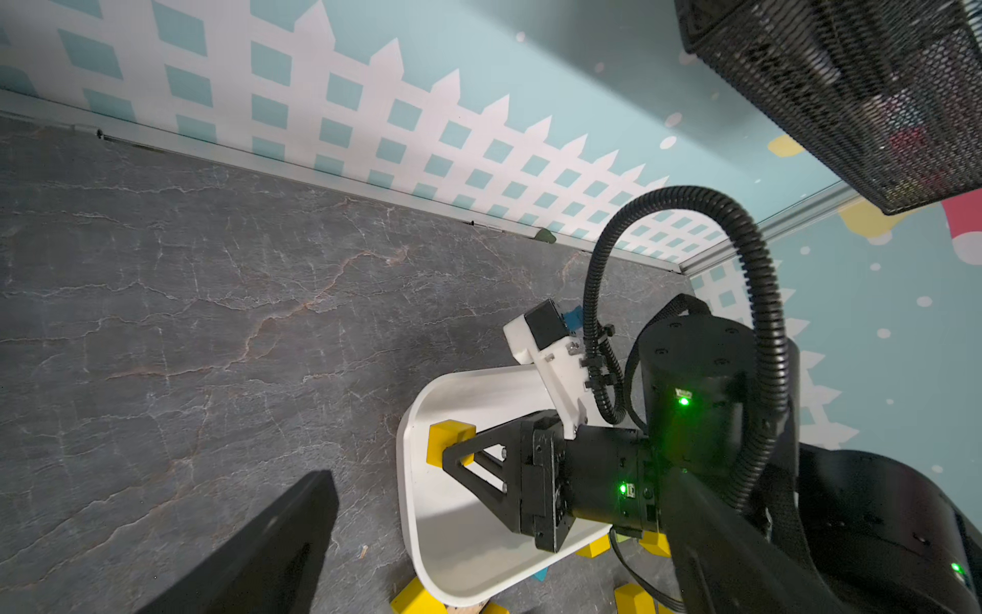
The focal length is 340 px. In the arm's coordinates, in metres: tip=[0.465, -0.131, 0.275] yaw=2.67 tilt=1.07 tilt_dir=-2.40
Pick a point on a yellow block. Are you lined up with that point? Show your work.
Yellow block: pixel (451, 431)
Spot straight below the gripper: (330, 496)
Offset right in the picture ≈ 0.075 m
Offset up in the picture ≈ 0.045 m
Picture right, in the arm's axes = (cos(yaw), sin(yaw)) = (cos(2.67), sin(2.67)) = (-0.891, 0.454)
Picture up, in the arm's axes = (-sin(yaw), cos(yaw)) = (-0.454, -0.891)
Move = offset right × picture right + offset up × picture up = 0.075 × (-0.891, 0.454) + 0.045 × (-0.454, -0.891) = (-0.087, -0.006) m
New position = tip + move = (0.465, -0.131) + (-0.087, -0.006) = (0.378, -0.137) m
Distance to move = √((-0.087)² + (-0.006)²) = 0.087 m
Lined up (within 0.02 m)? 0.087 ≥ 0.02, so no
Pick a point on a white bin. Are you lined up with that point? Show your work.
White bin: pixel (468, 555)
Spot straight below the gripper: (330, 496)
Offset right in the picture ≈ 0.129 m
Offset up in the picture ≈ -0.045 m
Picture right, in the arm's axes = (cos(yaw), sin(yaw)) = (cos(2.67), sin(2.67)) = (-0.891, 0.454)
Picture up, in the arm's axes = (-sin(yaw), cos(yaw)) = (-0.454, -0.891)
Move = offset right × picture right + offset up × picture up = 0.129 × (-0.891, 0.454) + (-0.045) × (-0.454, -0.891) = (-0.095, 0.099) m
New position = tip + move = (0.465, -0.131) + (-0.095, 0.099) = (0.370, -0.032) m
Distance to move = √((-0.095)² + 0.099²) = 0.137 m
Lined up (within 0.02 m)? 0.137 ≥ 0.02, so no
